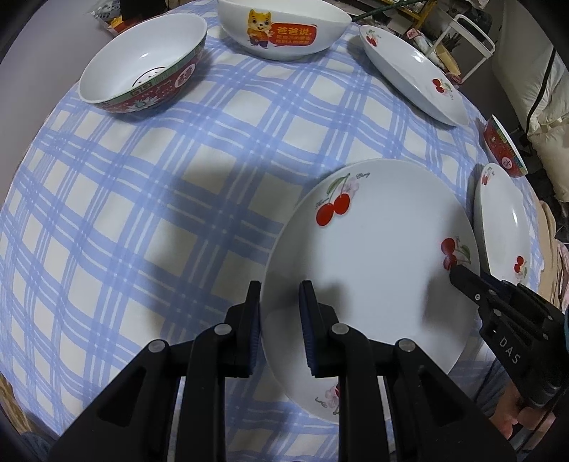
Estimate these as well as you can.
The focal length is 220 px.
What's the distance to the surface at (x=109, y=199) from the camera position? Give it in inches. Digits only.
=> 4.7
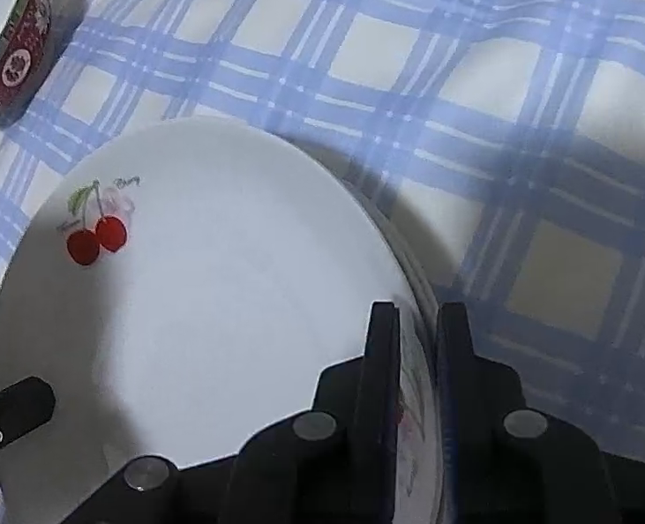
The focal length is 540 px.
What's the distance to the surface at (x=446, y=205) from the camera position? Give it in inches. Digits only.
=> 6.6
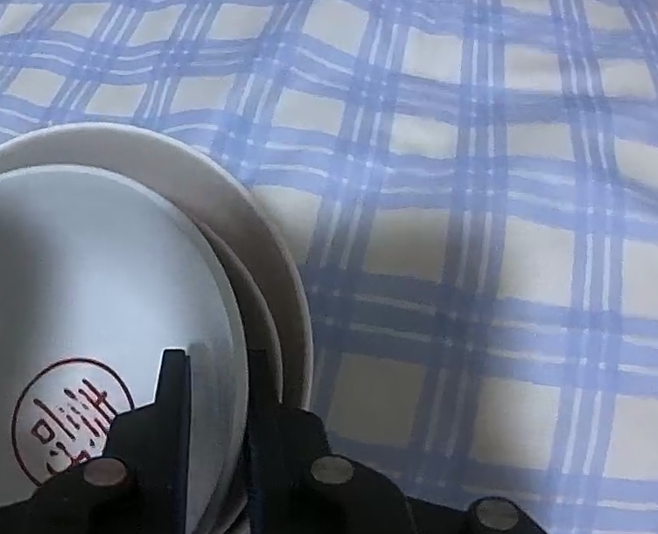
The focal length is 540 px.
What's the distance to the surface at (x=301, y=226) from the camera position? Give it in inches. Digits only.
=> 7.9
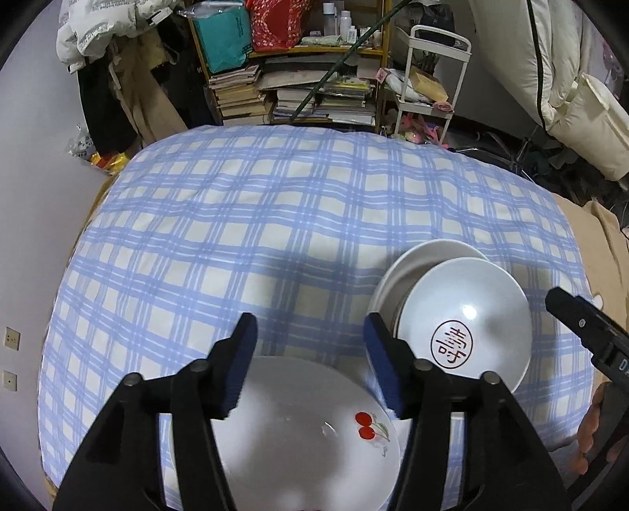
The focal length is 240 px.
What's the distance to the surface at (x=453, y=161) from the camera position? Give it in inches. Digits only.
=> 11.9
